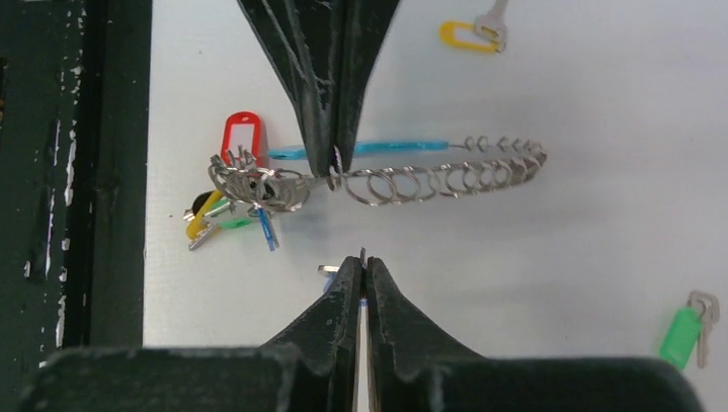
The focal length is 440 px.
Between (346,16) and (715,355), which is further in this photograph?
(715,355)

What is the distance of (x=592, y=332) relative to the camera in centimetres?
28.8

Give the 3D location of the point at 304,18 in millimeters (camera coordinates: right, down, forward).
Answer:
(-17, -55, 129)

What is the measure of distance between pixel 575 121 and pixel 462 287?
0.163m

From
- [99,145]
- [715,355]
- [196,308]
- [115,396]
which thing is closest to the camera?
[115,396]

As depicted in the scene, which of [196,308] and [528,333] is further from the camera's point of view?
[528,333]

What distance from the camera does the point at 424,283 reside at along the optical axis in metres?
0.278

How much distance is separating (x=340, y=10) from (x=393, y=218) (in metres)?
0.172

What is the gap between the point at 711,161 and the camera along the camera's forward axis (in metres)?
0.345

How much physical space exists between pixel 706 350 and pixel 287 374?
371 millimetres

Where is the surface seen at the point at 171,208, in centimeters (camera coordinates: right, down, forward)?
(-11.7, 0.1, 26.5)

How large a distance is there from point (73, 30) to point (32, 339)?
0.192 meters

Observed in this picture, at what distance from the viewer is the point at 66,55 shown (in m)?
0.278

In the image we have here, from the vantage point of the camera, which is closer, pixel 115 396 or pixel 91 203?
pixel 115 396

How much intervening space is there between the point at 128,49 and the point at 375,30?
23.4 centimetres

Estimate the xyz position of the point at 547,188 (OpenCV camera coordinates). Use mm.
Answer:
(132, -12, 313)

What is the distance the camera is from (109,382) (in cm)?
3.2

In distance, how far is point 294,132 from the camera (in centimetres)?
29.2

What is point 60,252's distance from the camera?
24.6cm

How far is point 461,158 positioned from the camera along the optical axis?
1.010 feet

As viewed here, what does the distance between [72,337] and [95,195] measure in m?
0.084

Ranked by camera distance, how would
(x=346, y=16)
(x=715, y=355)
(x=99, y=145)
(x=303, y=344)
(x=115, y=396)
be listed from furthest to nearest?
(x=715, y=355) → (x=99, y=145) → (x=346, y=16) → (x=303, y=344) → (x=115, y=396)

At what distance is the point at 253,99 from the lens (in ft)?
0.964
